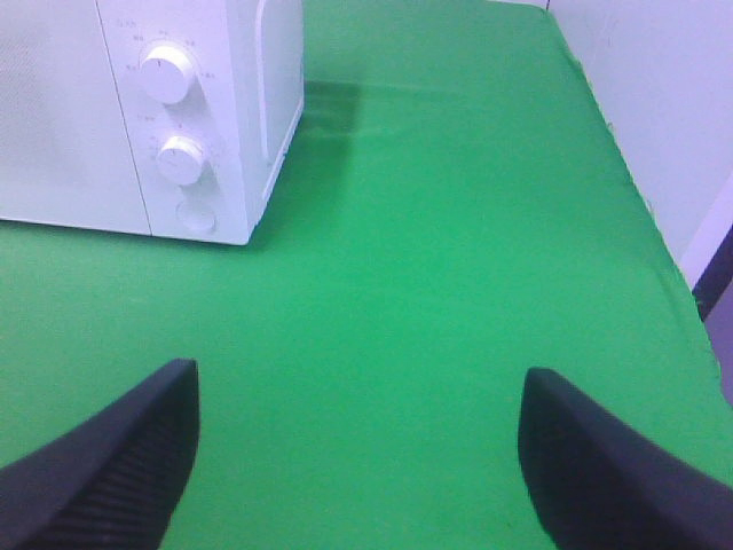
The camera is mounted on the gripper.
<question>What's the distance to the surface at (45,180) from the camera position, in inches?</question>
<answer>Estimated at 20.3 in.</answer>
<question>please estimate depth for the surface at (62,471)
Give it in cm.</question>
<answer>The surface at (62,471) sits about 7.0 cm away.</answer>
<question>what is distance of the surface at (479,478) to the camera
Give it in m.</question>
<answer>It's about 0.402 m away.</answer>
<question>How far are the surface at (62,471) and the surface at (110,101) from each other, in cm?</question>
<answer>Close to 44.7 cm.</answer>
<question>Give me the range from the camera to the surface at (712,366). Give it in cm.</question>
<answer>I'd say 48.6 cm.</answer>
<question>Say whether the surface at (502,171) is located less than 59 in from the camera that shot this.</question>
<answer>Yes.</answer>
